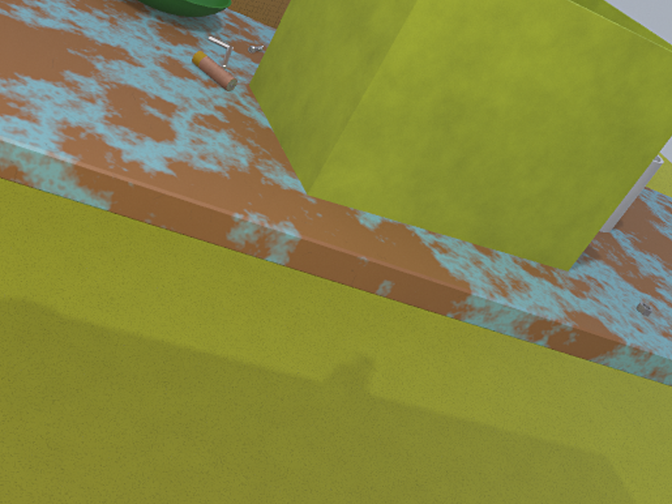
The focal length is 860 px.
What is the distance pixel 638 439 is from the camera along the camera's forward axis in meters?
2.555

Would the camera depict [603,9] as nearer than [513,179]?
No

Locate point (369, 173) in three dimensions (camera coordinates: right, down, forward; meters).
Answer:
(0.027, -0.064, 0.702)

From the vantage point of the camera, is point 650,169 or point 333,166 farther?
point 650,169

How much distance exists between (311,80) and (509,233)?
9.01 inches

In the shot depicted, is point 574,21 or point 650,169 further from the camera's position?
point 650,169

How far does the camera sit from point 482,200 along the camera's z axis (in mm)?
760

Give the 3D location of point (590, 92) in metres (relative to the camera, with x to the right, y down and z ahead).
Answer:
(0.210, -0.132, 0.725)

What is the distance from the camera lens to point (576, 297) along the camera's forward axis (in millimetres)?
805

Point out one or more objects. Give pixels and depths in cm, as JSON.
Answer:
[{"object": "battery", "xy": [214, 71], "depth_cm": 79.7}]

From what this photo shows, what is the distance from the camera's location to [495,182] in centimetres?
75.2

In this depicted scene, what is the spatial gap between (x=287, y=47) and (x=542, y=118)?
0.237m

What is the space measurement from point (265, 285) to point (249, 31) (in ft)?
4.164

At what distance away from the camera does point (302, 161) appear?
715mm

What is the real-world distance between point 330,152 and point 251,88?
195 millimetres

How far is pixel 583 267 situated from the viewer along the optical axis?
886mm

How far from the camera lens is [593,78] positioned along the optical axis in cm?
71.7

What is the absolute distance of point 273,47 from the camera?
2.670 ft
